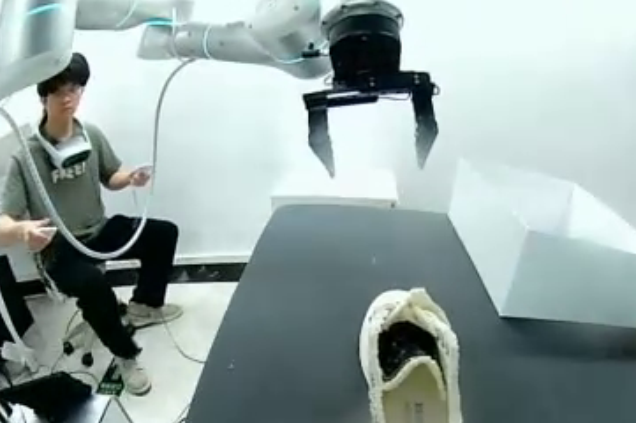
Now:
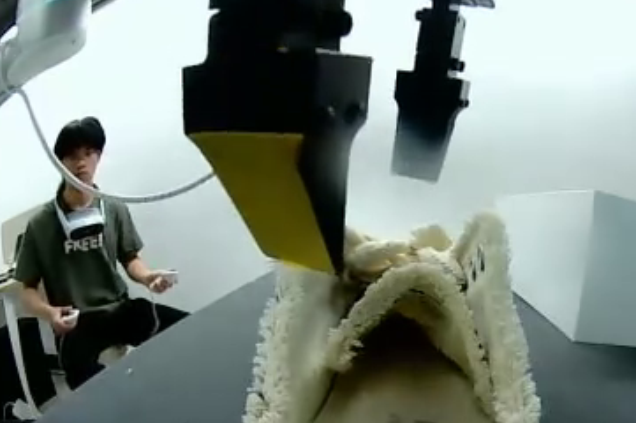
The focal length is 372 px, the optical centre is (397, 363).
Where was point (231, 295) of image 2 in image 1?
[255, 260]
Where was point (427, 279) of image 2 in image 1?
[426, 360]
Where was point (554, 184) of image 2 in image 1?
[521, 100]
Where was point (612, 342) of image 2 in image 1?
[530, 316]
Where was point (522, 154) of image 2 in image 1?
[494, 70]
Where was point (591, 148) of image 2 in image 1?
[564, 73]
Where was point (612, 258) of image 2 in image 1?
[536, 269]
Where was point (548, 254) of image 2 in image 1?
[496, 243]
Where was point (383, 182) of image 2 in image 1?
hidden
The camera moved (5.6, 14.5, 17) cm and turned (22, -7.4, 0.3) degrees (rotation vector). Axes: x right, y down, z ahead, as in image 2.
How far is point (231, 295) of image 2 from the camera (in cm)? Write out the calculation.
In image 1: (255, 260)
Lens distortion: too large to triangulate
Depth by eye: about 43.1 cm
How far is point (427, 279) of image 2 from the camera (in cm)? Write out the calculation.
In image 1: (426, 360)
Lens distortion: small
With the camera's turn undone = (426, 360) rotated by (-22, 7.4, -0.3) degrees = (480, 511)
Disparity in y = 511 - 279 = 232 px
Pixels from centre = 511 - 363 = 148 px
Depth = (focal length * move down - pixels from centre * move ahead) / disparity = (372 * 14.5 - 148 * 17) / 232 = (5394 - 2516) / 232 = 2878 / 232 = 12.4 cm
